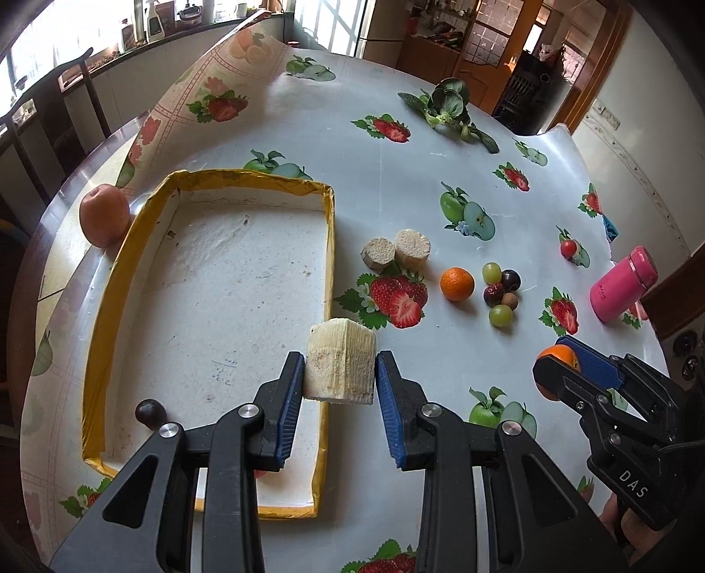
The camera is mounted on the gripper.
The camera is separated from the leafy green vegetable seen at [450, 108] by 38.3 centimeters.
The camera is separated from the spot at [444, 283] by 25.6 centimeters.
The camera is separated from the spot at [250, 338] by 21.8 centimeters.
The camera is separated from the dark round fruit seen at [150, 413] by 15.4 centimeters.
